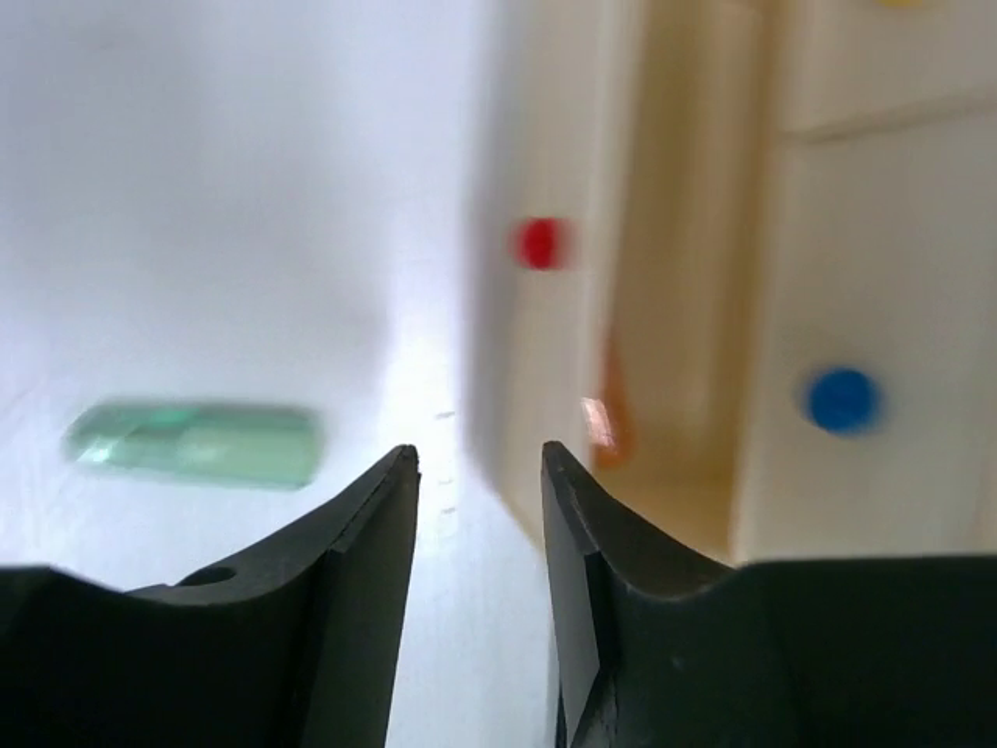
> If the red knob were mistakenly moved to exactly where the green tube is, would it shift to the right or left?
Left.
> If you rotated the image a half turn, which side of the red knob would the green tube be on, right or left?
Right.
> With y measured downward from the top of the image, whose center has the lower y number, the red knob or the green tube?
The red knob.
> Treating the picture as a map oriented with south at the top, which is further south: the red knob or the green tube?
The red knob.
